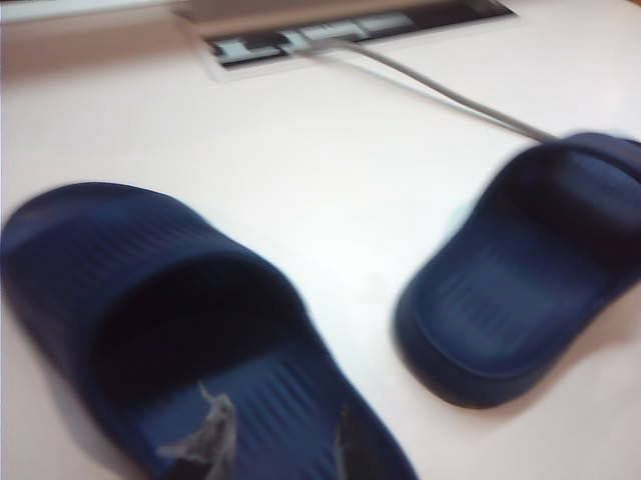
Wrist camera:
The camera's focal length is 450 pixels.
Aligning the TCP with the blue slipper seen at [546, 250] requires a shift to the right.
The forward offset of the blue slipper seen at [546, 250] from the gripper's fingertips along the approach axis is 18.6 cm.
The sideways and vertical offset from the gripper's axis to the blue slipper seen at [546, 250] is 14.5 cm right and 6.6 cm down.
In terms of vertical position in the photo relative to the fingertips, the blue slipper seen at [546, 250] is further up.
